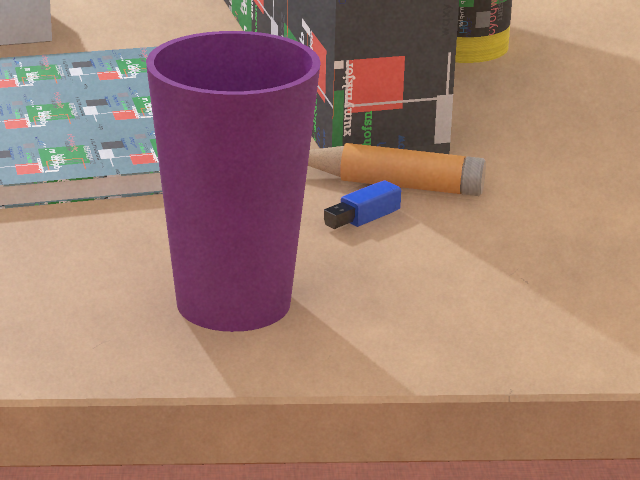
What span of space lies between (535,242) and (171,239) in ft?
0.566

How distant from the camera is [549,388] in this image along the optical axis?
64.1cm

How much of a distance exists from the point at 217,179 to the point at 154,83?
0.140 feet

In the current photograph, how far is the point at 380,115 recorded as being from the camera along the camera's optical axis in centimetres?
80.7

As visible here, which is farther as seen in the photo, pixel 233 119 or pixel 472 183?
pixel 472 183

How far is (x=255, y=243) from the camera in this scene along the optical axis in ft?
2.143

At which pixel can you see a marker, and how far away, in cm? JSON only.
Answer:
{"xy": [402, 168], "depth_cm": 78.4}

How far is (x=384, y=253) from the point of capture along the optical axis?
28.97 inches

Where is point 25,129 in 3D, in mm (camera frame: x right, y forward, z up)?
(-141, 816, 53)

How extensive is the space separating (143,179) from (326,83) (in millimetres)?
99

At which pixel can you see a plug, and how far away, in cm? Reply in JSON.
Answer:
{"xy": [364, 205], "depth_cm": 75.4}

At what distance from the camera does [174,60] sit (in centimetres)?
66.4

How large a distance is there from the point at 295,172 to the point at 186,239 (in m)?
0.050

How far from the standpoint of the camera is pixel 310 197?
78.3 cm

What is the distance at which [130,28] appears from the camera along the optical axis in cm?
97.5

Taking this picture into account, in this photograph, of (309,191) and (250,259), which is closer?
(250,259)

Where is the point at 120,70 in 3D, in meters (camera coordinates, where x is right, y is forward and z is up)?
(-0.104, 0.886, 0.088)

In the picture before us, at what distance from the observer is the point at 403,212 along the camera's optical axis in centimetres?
77.2
